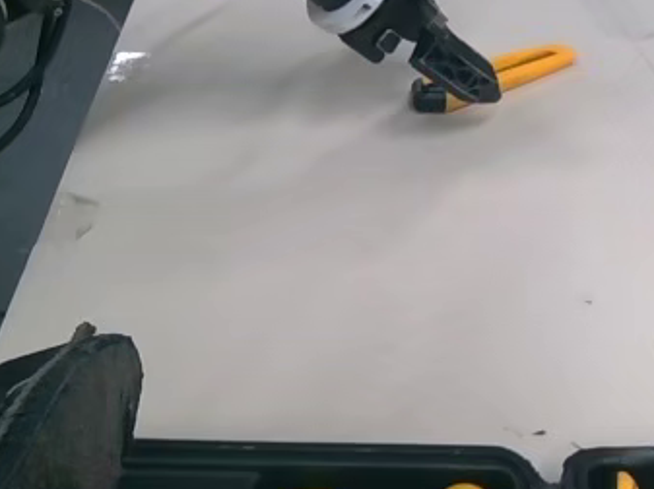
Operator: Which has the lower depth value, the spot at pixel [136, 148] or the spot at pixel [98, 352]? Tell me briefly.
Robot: That's the spot at pixel [98, 352].
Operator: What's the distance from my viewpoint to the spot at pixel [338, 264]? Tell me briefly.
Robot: 37.6 cm or so.
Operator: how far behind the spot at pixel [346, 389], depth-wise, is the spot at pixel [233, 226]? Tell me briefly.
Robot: 8.2 cm, approximately.
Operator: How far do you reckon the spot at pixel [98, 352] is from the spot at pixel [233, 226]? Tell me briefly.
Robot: approx 31.4 cm
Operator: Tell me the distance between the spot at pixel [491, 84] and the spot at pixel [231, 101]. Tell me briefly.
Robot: They're about 16.3 cm apart.
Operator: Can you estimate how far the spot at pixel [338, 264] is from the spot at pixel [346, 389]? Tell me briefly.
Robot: That's roughly 7.7 cm.
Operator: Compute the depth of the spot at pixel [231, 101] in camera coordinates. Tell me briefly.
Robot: It's roughly 49.3 cm from the lens.
